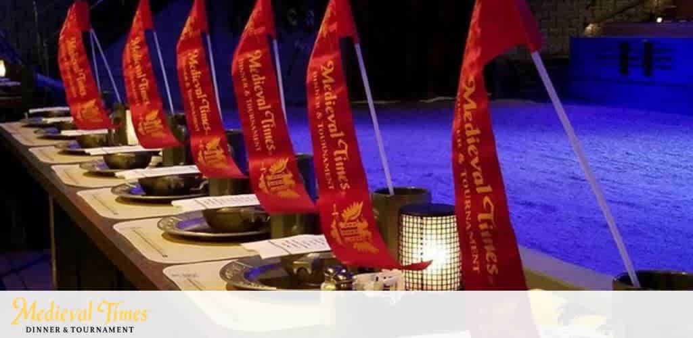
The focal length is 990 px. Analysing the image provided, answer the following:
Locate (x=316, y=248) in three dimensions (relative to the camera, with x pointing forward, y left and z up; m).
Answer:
(1.74, 0.05, -0.14)

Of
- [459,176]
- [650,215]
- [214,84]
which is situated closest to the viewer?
[459,176]

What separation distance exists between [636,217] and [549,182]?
1.31m

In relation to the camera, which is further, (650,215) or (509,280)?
(650,215)

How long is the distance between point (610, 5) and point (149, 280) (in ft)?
48.7

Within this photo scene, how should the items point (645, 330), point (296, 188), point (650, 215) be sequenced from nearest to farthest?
point (645, 330), point (296, 188), point (650, 215)

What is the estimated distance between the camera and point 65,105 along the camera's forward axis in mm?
6738

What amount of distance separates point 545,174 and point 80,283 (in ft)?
14.6

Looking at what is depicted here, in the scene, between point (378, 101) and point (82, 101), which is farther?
point (378, 101)

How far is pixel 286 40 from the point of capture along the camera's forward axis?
1470 centimetres

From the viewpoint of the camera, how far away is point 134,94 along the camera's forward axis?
10.3 ft

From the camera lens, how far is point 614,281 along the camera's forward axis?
112 centimetres

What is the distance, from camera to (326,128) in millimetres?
1657

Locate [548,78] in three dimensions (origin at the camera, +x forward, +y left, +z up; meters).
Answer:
(1.19, -0.24, 0.11)

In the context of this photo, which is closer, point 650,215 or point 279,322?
point 279,322

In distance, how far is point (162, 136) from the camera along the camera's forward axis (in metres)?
2.97

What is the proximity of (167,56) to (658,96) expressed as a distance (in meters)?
6.81

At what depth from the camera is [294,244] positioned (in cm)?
176

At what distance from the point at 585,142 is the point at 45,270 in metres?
5.49

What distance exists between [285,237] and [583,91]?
12.3 meters

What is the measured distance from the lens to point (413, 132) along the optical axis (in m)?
10.5

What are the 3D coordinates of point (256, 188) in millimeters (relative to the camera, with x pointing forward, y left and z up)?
(2057, 187, -40)

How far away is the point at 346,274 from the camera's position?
4.63 feet
